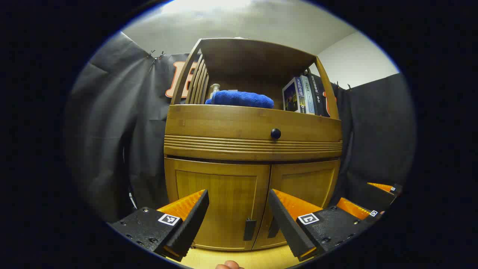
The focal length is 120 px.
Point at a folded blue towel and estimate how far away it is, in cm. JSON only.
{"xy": [241, 99], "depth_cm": 30.7}
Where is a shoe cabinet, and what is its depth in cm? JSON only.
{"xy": [254, 149], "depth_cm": 26.8}
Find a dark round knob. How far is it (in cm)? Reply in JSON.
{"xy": [275, 133], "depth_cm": 26.4}
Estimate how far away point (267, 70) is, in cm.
55.8
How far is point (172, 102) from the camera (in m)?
0.290
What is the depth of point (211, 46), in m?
0.395
